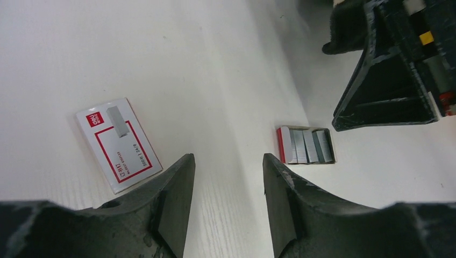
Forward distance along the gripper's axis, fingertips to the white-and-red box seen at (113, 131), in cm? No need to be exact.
3
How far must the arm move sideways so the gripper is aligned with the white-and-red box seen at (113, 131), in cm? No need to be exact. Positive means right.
-9
